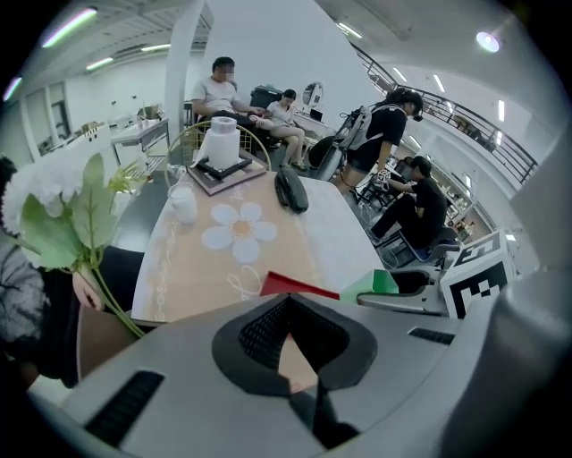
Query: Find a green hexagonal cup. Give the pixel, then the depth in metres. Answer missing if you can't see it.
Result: missing
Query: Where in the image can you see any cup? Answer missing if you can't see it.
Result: (383, 282)
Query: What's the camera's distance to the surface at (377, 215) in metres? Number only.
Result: 1.887
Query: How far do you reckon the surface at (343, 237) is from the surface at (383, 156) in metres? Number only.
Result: 0.957
